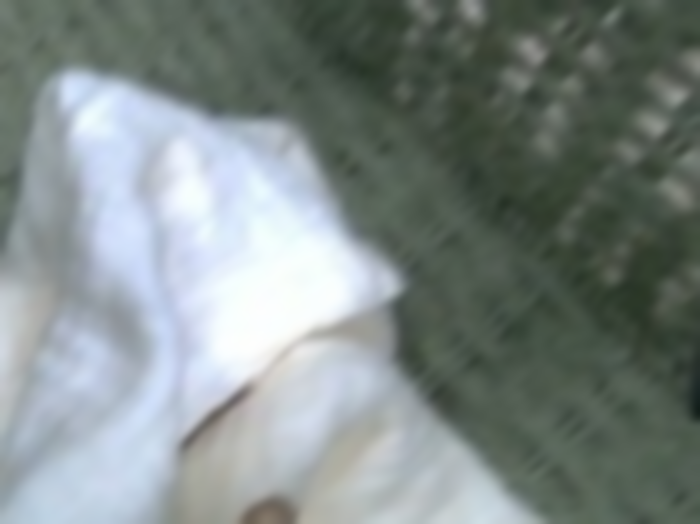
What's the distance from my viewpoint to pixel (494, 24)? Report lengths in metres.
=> 0.189
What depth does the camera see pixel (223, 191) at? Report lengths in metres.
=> 0.184
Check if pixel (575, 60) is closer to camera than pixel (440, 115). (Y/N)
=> Y
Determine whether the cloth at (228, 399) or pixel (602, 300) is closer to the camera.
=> cloth at (228, 399)
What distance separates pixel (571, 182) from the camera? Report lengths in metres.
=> 0.202
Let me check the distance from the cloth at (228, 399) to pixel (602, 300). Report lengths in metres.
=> 0.089
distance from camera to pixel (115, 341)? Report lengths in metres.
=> 0.165
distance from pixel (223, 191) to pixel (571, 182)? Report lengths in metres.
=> 0.070
